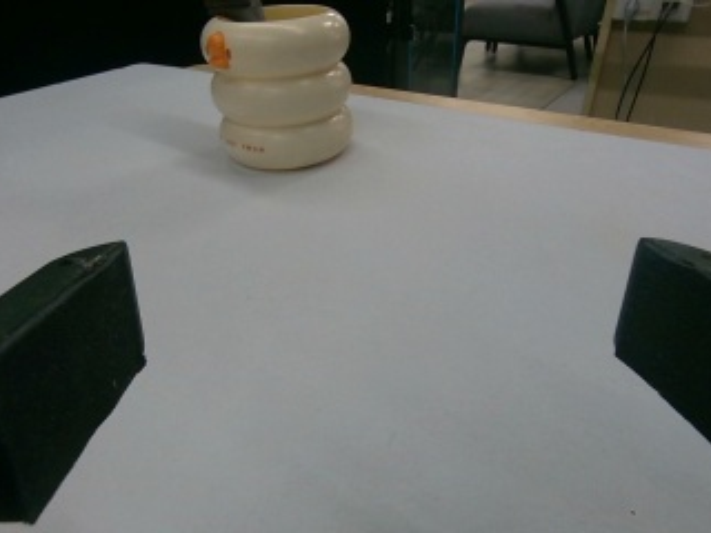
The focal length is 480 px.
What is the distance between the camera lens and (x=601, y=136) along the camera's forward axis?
0.389m

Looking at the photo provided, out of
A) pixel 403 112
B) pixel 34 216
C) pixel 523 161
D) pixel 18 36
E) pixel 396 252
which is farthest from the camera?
pixel 18 36

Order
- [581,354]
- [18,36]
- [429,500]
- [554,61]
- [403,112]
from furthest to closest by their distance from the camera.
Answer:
[554,61] > [18,36] > [403,112] > [581,354] > [429,500]

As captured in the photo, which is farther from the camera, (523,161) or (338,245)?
(523,161)

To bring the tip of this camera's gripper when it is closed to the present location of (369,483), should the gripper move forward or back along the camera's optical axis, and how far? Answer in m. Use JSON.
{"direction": "forward", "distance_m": 0.041}

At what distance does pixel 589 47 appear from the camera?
10.823ft

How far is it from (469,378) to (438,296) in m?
0.052

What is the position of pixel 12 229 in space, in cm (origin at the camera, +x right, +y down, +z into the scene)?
(-21.7, -2.3, 29.7)

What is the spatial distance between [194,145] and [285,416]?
30.2 centimetres

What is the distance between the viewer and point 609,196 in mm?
305

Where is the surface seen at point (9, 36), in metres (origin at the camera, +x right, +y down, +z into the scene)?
(-0.556, -0.371, 0.757)

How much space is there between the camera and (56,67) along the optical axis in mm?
825

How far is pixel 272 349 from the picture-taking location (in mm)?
204

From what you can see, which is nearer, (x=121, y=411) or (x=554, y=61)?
(x=121, y=411)

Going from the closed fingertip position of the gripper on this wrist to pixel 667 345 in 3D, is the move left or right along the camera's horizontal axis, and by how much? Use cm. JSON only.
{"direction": "right", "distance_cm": 4.7}

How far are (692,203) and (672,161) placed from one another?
6.6 centimetres

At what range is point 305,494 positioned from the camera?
15.1cm

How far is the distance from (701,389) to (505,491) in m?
0.089

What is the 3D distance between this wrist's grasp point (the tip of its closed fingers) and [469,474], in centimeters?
7.9

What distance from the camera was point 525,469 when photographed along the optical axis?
155 mm

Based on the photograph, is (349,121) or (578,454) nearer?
(578,454)

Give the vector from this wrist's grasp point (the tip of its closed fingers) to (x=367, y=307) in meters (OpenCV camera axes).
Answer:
(0.000, 0.013, 0.112)

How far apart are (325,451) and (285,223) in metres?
0.161

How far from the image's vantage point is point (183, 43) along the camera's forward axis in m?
1.037

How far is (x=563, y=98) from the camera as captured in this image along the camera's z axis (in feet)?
9.109

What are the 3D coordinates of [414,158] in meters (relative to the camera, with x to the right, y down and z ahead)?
(0.044, -0.082, 0.367)

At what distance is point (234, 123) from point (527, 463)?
28.7cm
